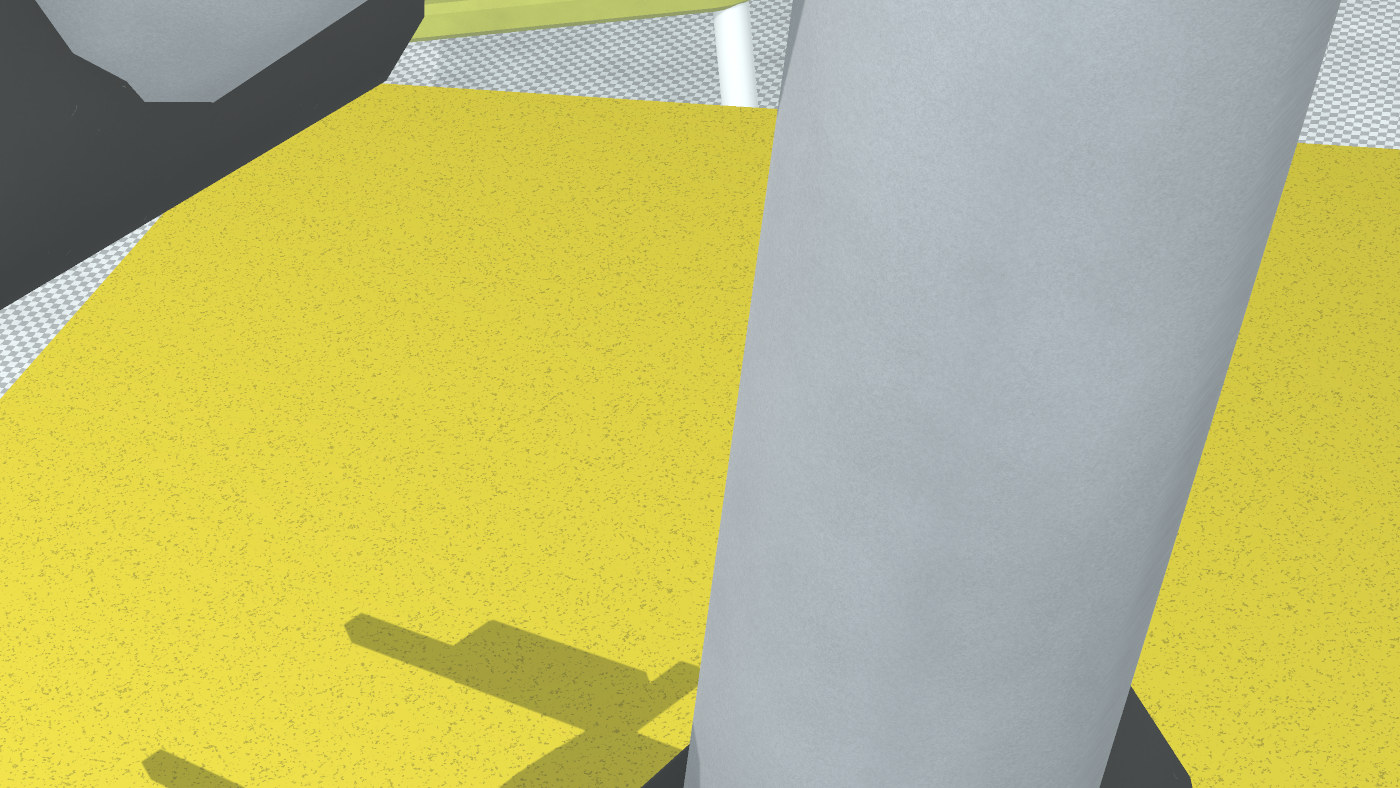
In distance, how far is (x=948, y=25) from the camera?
345 millimetres

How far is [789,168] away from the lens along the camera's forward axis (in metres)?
0.388

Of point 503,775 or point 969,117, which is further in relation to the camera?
point 503,775

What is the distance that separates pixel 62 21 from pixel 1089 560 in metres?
0.184

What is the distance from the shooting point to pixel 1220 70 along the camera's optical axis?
0.347m

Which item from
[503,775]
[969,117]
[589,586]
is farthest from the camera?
[589,586]

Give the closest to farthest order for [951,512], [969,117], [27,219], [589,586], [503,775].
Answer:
[969,117], [951,512], [27,219], [503,775], [589,586]

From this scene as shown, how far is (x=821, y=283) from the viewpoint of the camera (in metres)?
0.387

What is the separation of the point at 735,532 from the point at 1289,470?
0.493 metres

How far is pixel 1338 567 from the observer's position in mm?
850

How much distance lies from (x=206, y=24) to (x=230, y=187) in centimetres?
71.2

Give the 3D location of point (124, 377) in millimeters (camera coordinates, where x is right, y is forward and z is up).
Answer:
(-218, 1009, 6)

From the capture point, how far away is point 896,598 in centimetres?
41.4

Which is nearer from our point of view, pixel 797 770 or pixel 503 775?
pixel 797 770

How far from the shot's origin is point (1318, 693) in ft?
2.632

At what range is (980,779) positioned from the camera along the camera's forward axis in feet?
1.450

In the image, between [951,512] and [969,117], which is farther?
[951,512]

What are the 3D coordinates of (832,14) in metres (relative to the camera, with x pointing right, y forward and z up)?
(0.018, 0.362, 0.052)

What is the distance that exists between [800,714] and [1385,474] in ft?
1.623

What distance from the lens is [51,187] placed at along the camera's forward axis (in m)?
0.438

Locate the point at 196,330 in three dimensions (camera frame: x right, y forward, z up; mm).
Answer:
(-195, 1032, 25)

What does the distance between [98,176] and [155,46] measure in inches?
1.14

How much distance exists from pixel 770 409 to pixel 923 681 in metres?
0.051
